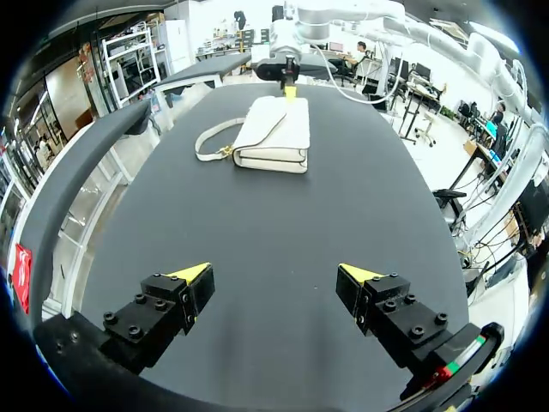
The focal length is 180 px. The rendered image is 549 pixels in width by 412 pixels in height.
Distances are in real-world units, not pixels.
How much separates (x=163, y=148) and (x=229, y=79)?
4532mm

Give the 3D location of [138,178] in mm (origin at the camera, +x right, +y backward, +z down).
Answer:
(-326, -344, -63)

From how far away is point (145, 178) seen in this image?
0.340 metres

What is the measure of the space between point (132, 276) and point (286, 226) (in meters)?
0.264

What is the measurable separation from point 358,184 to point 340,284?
0.853ft

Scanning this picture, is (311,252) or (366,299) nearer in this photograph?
(366,299)

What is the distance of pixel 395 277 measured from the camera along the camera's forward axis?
0.070 m

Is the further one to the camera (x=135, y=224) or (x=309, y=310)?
(x=135, y=224)

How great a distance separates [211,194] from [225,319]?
8.09 inches

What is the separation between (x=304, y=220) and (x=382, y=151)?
0.298m

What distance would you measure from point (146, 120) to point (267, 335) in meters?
1.251

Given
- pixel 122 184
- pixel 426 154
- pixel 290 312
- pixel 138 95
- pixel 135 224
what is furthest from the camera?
pixel 138 95

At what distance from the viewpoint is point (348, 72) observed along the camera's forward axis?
3272 mm

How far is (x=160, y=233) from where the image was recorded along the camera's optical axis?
0.256 metres

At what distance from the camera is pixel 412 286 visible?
19.2 centimetres

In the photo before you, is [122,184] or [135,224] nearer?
[135,224]

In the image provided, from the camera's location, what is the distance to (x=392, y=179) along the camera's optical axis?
32.3 centimetres

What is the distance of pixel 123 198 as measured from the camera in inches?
12.03

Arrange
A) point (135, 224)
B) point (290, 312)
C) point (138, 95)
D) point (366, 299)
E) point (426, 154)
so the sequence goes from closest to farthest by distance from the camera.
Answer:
point (366, 299) < point (290, 312) < point (135, 224) < point (426, 154) < point (138, 95)

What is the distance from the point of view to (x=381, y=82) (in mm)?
1368

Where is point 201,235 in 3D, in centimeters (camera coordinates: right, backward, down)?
(-11.0, -25.6, 4.7)

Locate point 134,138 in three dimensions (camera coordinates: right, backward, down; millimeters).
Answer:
(-2187, -2075, -1029)

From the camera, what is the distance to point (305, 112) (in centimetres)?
34.6
